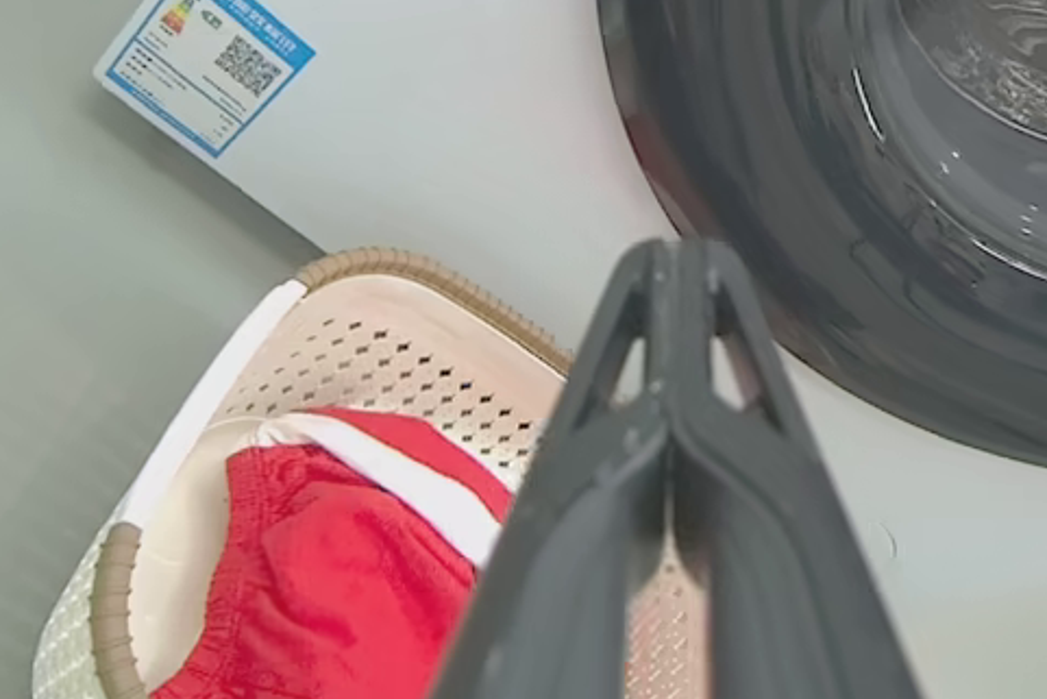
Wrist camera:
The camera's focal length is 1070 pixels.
If the blue-and-white label stays put, which way does the laundry basket at column 373, row 336 go to reach it, right or left?
A. left
B. right
A.
Assess: is the blue-and-white label narrow enough for a finger spread of 0.03m?
A. Yes
B. No
B.
Select up or down. In the frame, which way is the laundry basket at column 373, row 336 from the blue-and-white label?
A. down
B. up
A.
